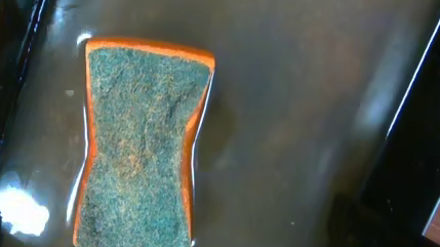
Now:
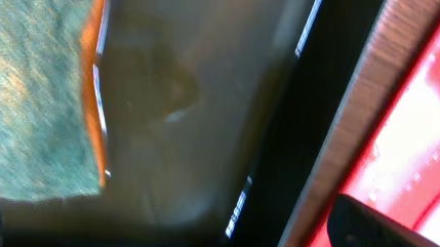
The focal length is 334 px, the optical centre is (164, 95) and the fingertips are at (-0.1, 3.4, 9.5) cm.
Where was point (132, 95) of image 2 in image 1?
[221, 172]
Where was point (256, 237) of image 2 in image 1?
out of view
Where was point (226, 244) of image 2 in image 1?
out of view
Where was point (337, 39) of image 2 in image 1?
[430, 138]
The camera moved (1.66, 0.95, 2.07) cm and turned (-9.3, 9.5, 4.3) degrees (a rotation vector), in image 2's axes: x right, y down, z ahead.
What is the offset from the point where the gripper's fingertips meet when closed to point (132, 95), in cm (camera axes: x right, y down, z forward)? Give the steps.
Match in image 1: (221, 172)
Lens distortion: small
Corrected for the turn = (221, 172) rotated by (9.3, -9.5, -4.3) degrees = (168, 113)
Parallax in x = 168 - 132 = 36 px
Pixels from centre = 168 - 164 = 4 px
Depth = (focal length × move right - pixels from centre × move ahead) / parallax = (334 × 1.66 - 4 × 2.07) / 36 = (554.44 - 8.28) / 36 = 546.16 / 36 = 15.2 cm
Right of the camera = (x - centre x) × depth / focal length = (132 - 164) × 15.2 / 334 = -1.5 cm
Down from the camera = (y - centre y) × depth / focal length = (95 - 95) × 15.2 / 334 = 0.0 cm
From the fingertips = (right, down, depth) - fingertips = (-1.5, 0.0, 15.2) - (-0.1, 3.4, 9.5) = (-1.4, -3.4, 5.7) cm
Would closing now pinch that exact spot? no
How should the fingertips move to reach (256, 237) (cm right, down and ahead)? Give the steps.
Match in image 1: out of view, so can't triangulate
Estimated depth ≈ 16.1 cm
Right of the camera = (x - centre x) × depth / focal length = (256 - 164) × 16.1 / 334 = 4.4 cm
Down from the camera = (y - centre y) × depth / focal length = (237 - 95) × 16.1 / 334 = 6.8 cm
From the fingertips = (right, down, depth) - fingertips = (4.4, 6.8, 16.1) - (-0.1, 3.4, 9.5) = (4.5, 3.4, 6.6) cm
Would closing now pinch that exact spot? no
